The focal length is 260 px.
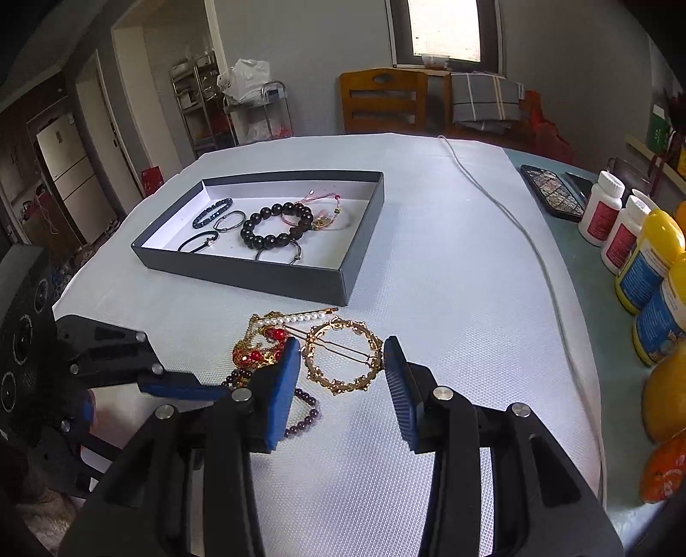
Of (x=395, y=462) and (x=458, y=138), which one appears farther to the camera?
(x=458, y=138)

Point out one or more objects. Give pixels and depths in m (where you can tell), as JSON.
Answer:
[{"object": "black bead bracelet", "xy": [274, 226]}, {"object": "gold ring-shaped hair clip", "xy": [343, 360]}, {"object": "desk", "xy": [450, 265], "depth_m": 0.229}, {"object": "dark tray", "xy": [360, 256]}, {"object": "blue bead bracelet", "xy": [212, 212]}]

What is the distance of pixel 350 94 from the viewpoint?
101.9cm

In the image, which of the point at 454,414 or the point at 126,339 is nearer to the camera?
the point at 454,414

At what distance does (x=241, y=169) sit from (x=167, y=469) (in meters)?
0.54

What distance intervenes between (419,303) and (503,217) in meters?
0.18

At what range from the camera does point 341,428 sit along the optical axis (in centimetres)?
14.6

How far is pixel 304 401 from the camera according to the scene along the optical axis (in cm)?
16.1

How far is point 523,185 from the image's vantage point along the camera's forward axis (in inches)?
12.68

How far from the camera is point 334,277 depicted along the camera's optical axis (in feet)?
0.61

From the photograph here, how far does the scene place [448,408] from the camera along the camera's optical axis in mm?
68

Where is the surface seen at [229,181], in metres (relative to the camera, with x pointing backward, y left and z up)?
(-0.358, 0.168, 0.153)

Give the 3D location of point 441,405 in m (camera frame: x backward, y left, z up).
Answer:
(-0.070, -0.031, -0.038)

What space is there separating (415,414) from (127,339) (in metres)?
0.17

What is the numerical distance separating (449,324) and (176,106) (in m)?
2.85

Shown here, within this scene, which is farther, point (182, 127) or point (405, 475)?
point (182, 127)

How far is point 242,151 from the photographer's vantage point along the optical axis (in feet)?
1.92

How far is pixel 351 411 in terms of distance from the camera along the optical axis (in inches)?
6.04
